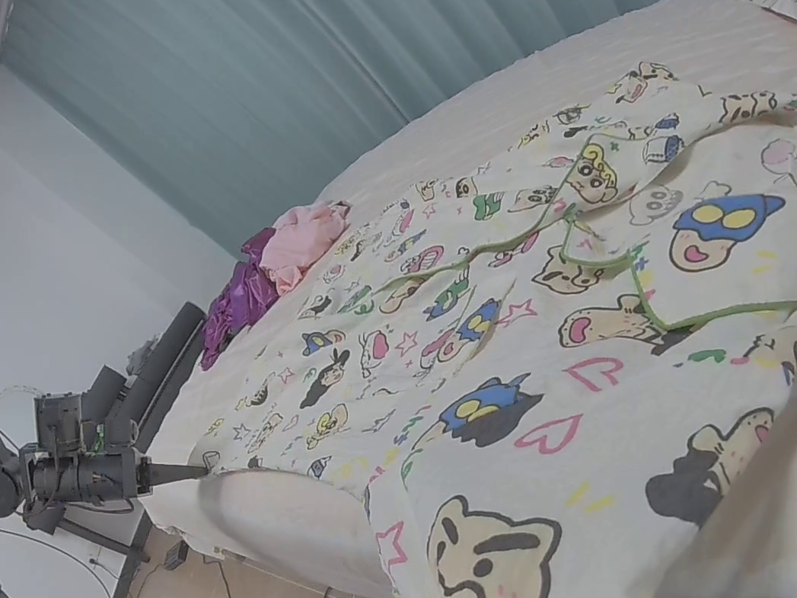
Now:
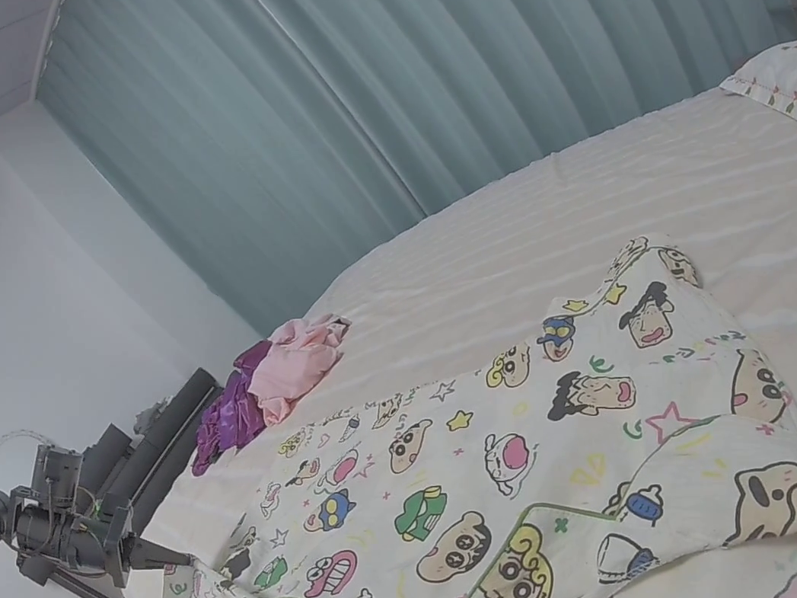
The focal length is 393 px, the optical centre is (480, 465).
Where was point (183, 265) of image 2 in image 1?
[162, 202]
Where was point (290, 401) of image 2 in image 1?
[302, 269]
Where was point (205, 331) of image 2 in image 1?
[192, 264]
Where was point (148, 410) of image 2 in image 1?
[139, 350]
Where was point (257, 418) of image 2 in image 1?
[270, 290]
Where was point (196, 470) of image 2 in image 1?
[206, 364]
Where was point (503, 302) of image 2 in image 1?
[505, 141]
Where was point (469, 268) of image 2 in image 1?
[467, 135]
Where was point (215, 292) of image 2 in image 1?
[196, 225]
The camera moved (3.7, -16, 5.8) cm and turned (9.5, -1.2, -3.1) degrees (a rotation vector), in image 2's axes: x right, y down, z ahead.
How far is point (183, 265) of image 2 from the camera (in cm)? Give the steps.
Match in image 1: (162, 202)
Lens distortion: too large to triangulate
Depth by eye ~ 202.6 cm
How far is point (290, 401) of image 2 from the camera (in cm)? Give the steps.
Match in image 1: (302, 269)
Lens distortion: too large to triangulate
Depth by eye ~ 68.3 cm
